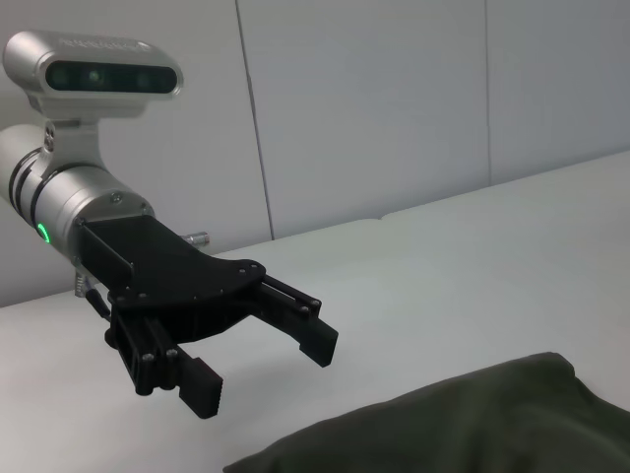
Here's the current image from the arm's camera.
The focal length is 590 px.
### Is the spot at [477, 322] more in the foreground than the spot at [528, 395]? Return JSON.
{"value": false}

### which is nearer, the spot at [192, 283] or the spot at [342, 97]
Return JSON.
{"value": "spot at [192, 283]"}

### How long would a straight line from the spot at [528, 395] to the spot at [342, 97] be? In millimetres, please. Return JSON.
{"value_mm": 550}

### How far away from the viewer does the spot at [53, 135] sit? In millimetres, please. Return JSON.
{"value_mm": 379}

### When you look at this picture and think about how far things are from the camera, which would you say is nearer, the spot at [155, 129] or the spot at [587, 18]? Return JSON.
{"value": "spot at [155, 129]"}

